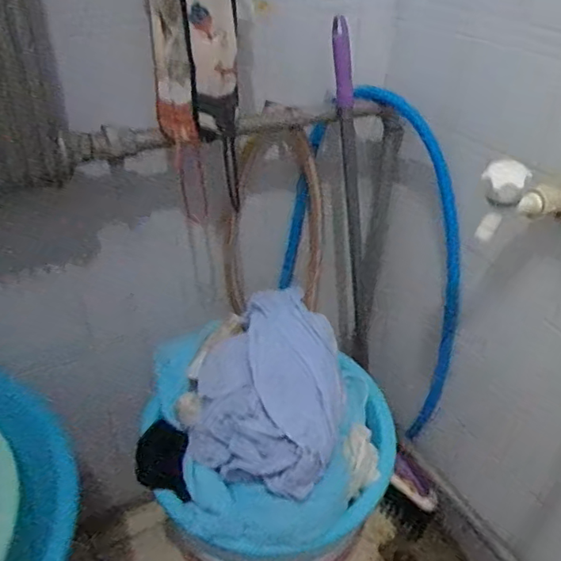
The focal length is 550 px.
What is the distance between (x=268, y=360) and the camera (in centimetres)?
65.4

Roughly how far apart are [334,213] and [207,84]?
1.167ft

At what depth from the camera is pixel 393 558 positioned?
1.024m

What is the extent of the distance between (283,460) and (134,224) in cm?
37.9

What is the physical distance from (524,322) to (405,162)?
31.2 cm

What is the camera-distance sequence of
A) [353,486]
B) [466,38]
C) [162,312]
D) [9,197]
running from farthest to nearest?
[162,312]
[466,38]
[353,486]
[9,197]

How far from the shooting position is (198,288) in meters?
0.916

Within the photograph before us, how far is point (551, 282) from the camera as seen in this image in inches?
26.73

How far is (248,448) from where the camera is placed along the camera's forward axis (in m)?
0.617

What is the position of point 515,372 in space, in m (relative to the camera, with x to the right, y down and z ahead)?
(0.343, 0.135, 0.801)

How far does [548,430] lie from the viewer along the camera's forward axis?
2.537 ft

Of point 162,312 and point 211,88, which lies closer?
point 211,88

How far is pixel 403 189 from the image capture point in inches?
36.34

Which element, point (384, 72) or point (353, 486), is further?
point (384, 72)

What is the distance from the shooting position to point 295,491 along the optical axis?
1.985ft

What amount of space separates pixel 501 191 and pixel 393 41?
0.362 m

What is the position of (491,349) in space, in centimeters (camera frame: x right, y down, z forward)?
(32.0, 10.4, 83.2)

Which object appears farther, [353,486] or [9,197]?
[353,486]

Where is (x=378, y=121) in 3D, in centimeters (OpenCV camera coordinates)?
(14.3, -23.3, 80.4)

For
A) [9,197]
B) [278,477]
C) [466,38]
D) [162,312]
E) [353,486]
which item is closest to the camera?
[9,197]

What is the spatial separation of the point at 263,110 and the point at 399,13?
0.243 metres

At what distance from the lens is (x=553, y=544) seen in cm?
79.4

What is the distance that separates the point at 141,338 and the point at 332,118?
0.465m
